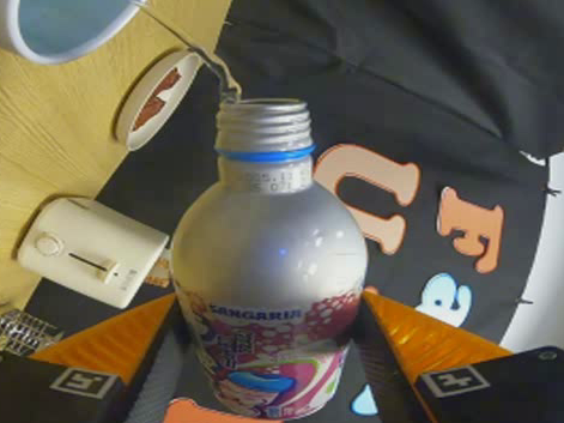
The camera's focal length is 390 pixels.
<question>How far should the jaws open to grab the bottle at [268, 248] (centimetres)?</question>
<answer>about 6.0 centimetres</answer>
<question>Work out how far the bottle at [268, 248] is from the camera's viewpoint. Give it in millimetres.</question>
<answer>about 103 millimetres</answer>
